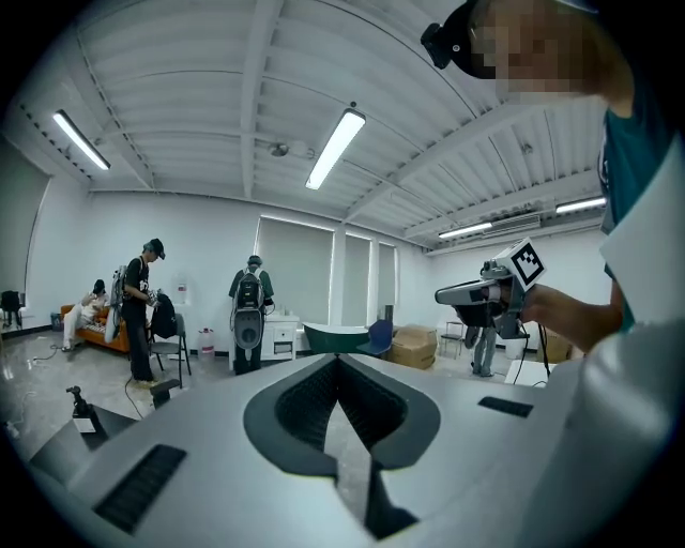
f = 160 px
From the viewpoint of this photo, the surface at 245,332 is 1.74 m away.
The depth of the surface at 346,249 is 3.74 m.
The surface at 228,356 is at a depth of 2.29 m.
